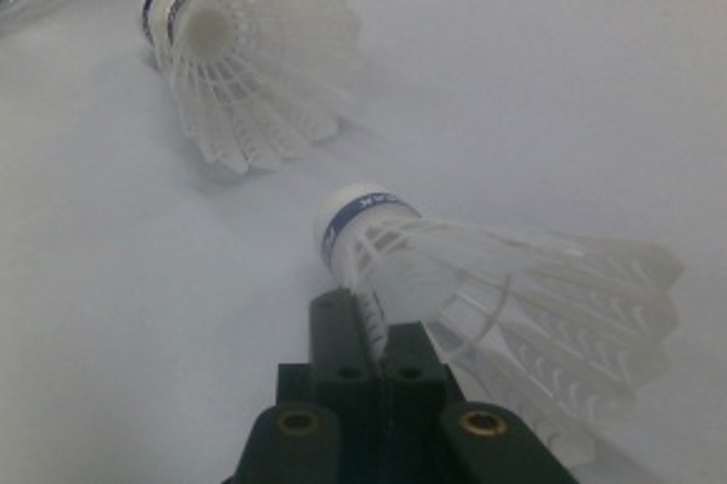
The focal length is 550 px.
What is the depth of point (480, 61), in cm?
20.7
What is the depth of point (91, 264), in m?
0.166
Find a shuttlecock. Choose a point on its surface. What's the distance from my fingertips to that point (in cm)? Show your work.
Where the fingertips would meet: pixel (350, 332), depth ≈ 11.2 cm
Shuttlecock: pixel (515, 307), depth ≈ 10.9 cm
Forward = object depth - fingertip depth = 10.9 - 11.2 = -0.3 cm
Right of the fingertips ≈ 3.3 cm
Down from the fingertips ≈ -0.5 cm
Distance = √(forward² + right² + down²) = √((-0.3)² + 3.3² + (-0.5)²) = 3.4 cm
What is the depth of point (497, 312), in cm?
11.0
